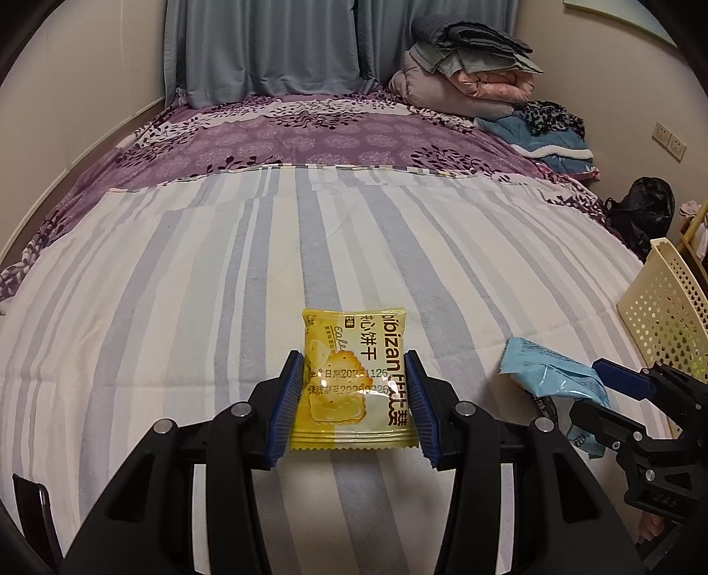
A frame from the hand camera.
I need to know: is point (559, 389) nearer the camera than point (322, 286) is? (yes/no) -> yes
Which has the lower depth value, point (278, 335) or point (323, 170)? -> point (278, 335)
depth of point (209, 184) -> about 450 mm
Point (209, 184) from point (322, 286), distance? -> about 394 mm
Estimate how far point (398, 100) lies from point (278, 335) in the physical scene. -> about 1273 mm
